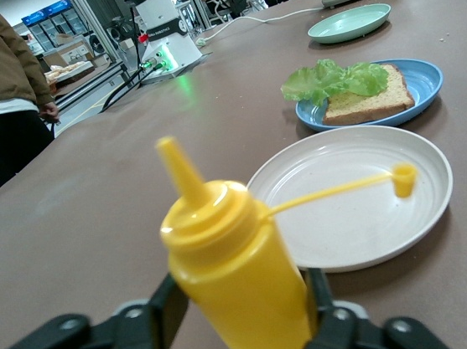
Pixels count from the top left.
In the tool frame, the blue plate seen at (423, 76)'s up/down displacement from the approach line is 15.0 cm up.
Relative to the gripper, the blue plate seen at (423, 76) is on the right.
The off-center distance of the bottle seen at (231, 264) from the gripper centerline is 0.3 cm left.
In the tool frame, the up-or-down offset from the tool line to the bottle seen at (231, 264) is 3.2 cm up.
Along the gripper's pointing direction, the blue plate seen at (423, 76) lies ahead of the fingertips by 30.7 cm.
